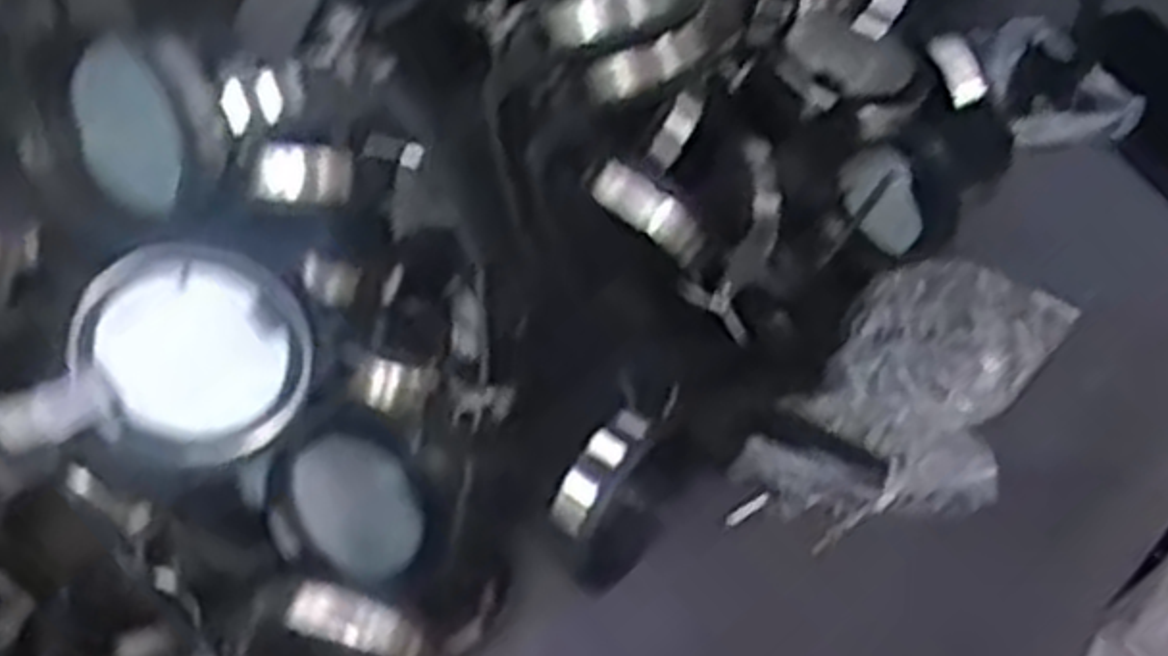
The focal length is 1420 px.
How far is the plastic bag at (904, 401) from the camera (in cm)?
59.9
